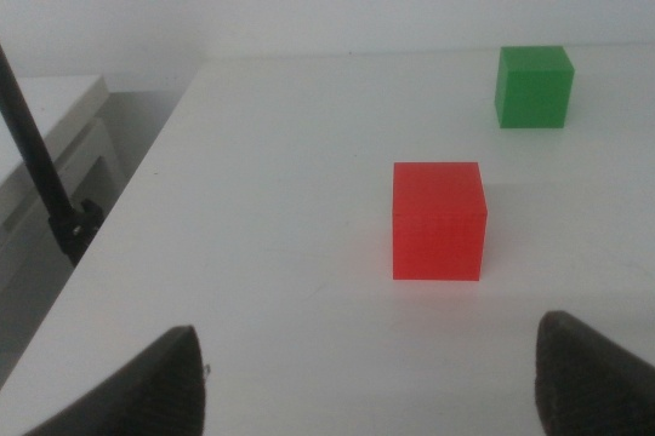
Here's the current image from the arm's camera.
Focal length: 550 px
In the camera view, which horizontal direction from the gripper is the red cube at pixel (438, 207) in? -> Right
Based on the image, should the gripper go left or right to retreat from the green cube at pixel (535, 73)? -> Left
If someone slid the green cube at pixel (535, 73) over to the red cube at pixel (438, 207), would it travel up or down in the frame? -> Down
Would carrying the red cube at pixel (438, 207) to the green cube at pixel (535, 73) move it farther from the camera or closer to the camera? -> Farther
